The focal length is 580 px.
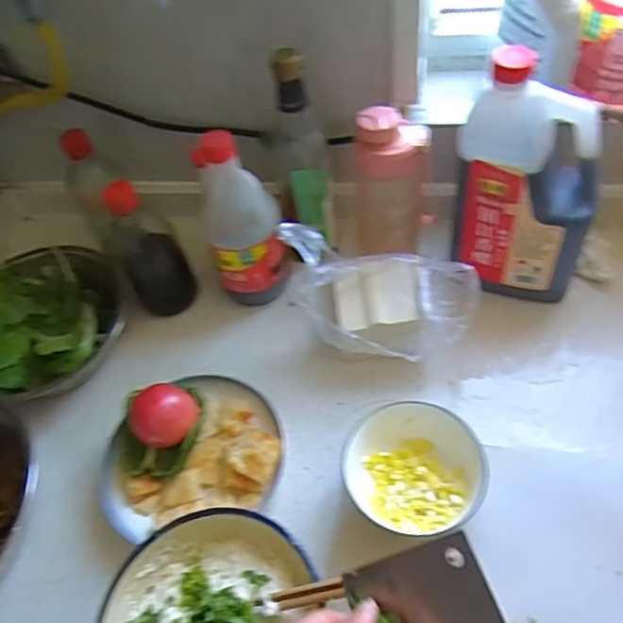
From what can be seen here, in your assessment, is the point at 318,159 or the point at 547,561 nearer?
the point at 547,561

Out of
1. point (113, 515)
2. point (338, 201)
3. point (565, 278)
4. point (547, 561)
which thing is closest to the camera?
point (547, 561)

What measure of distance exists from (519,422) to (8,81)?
0.677 meters

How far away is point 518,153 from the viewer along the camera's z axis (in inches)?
21.59

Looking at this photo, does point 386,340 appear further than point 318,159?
No

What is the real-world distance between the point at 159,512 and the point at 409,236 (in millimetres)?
410

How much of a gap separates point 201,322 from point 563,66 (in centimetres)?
48.9

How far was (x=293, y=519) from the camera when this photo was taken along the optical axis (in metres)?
0.556

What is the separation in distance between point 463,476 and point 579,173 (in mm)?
311

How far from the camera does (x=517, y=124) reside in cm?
54.0

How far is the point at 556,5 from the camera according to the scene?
1.854 ft

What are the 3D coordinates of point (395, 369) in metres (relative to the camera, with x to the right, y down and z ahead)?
(0.094, 0.064, 0.649)

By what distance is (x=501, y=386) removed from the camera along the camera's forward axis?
0.621 metres

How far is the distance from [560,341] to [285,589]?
1.361 ft

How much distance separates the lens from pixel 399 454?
0.551 meters

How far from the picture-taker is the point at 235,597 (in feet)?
1.538

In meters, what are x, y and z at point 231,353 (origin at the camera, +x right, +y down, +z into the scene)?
(-0.095, 0.050, 0.694)

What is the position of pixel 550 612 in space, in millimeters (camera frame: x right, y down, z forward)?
(195, 245, 476)

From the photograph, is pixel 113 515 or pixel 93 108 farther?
pixel 93 108

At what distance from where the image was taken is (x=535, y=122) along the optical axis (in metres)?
0.535

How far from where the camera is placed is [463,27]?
68.4 centimetres

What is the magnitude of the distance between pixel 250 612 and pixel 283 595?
0.028 meters

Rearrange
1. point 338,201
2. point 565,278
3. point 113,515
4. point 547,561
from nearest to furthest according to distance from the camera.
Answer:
point 547,561 < point 113,515 < point 565,278 < point 338,201
